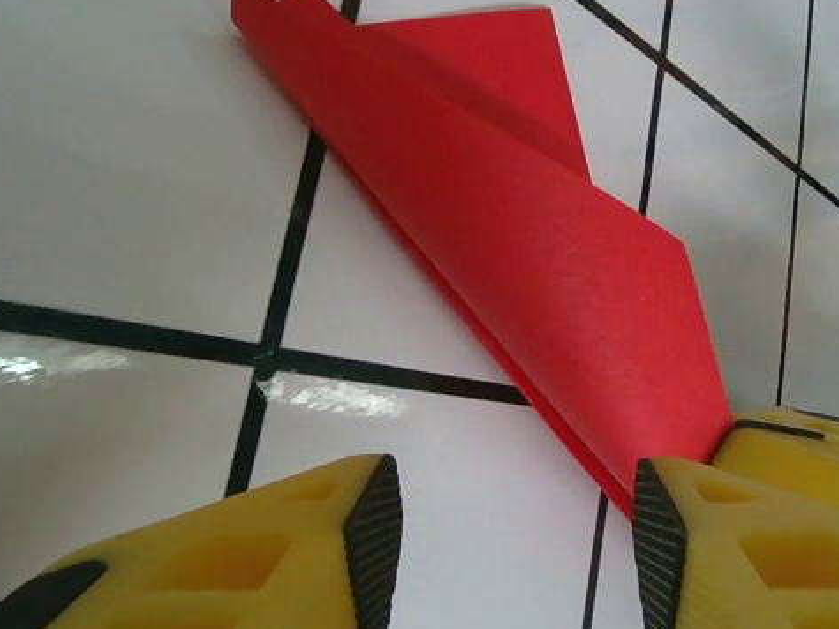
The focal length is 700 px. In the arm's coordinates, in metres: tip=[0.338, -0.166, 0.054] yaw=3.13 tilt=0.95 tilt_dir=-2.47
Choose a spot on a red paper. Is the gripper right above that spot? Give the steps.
Red paper: at (445, 113)
Going straight down, the gripper lands at: (334, 439)
Error right in the picture ≈ 0.005 m
Error up in the picture ≈ 0.056 m
Picture right, in the arm's axes = (cos(yaw), sin(yaw)) = (cos(3.13), sin(3.13)) = (-1.000, 0.012)
Picture up, in the arm's axes = (-sin(yaw), cos(yaw)) = (-0.012, -1.000)
Move = error right · picture right + error up · picture up = 0.005 · (-1.000, 0.012) + 0.056 · (-0.012, -1.000) = (-0.006, -0.056) m
New position = tip + move = (0.338, -0.166) + (-0.006, -0.056) = (0.332, -0.222) m
Length of the move = √((-0.006)² + (-0.056)²) = 0.056 m
Lined up (within 0.02 m)? 0.056 ≥ 0.02, so no
